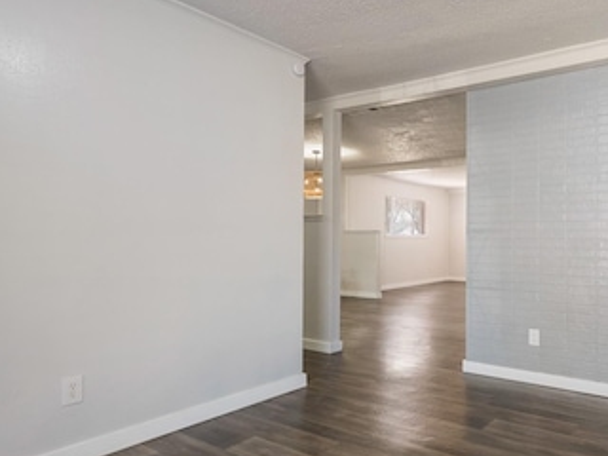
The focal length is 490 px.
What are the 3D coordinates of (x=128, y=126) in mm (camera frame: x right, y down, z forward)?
(-877, -535, 2823)

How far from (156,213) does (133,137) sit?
42 centimetres

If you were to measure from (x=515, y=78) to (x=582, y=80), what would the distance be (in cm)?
48

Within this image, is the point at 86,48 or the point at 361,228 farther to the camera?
the point at 361,228

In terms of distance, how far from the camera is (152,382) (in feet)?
9.52

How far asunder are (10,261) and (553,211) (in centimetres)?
319

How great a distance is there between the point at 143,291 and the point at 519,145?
274 centimetres

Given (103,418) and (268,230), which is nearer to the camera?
(103,418)

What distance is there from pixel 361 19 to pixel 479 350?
258cm

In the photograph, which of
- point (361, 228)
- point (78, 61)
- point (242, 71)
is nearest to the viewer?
point (78, 61)

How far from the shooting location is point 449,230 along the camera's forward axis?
1214cm

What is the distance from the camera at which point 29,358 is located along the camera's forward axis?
2.50 metres

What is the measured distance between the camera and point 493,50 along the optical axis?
127 inches

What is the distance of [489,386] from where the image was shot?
3.38 meters

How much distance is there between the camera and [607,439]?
2.36m

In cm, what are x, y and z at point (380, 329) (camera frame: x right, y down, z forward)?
(97, 122, 581)

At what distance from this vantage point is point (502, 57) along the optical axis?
3.35 metres

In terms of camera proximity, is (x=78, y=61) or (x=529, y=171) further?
(x=529, y=171)

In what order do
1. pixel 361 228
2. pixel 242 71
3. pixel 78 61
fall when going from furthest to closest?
pixel 361 228 > pixel 242 71 > pixel 78 61

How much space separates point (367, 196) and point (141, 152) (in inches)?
293

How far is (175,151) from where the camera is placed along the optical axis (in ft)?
9.84

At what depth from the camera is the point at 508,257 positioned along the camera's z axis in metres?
3.56

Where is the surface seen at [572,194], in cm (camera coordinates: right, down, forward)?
(192, -24, 319)
